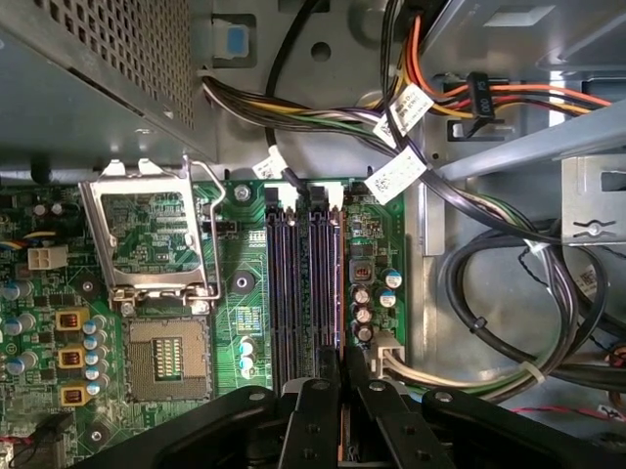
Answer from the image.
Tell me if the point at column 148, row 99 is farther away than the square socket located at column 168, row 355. nope
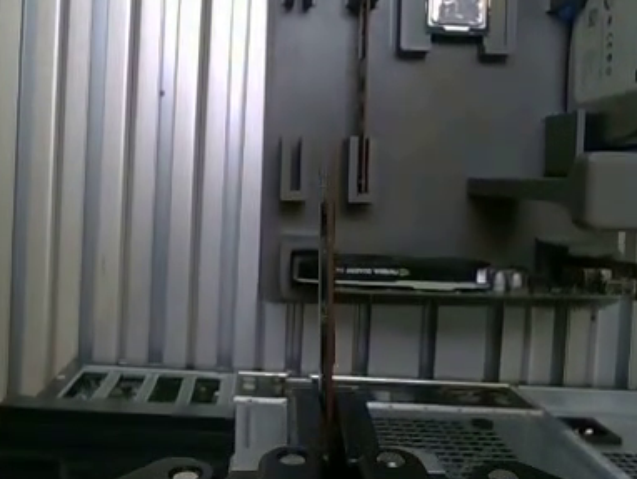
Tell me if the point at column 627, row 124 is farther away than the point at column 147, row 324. nope
